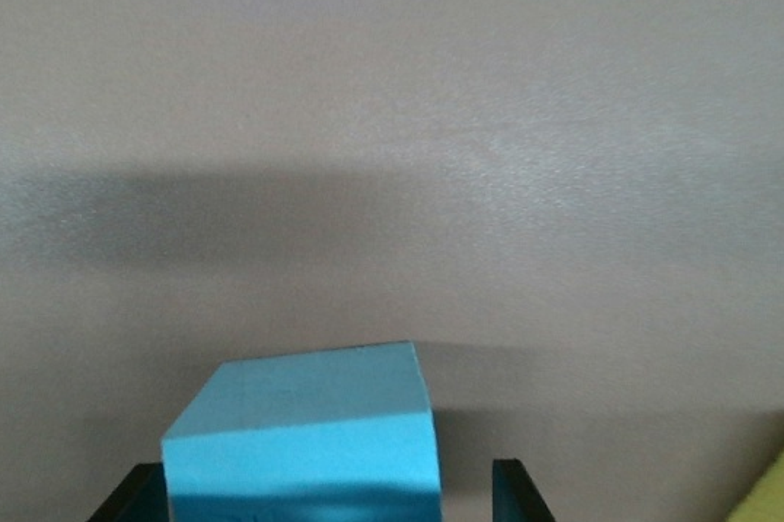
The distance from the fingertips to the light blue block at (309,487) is 45 millimeters.
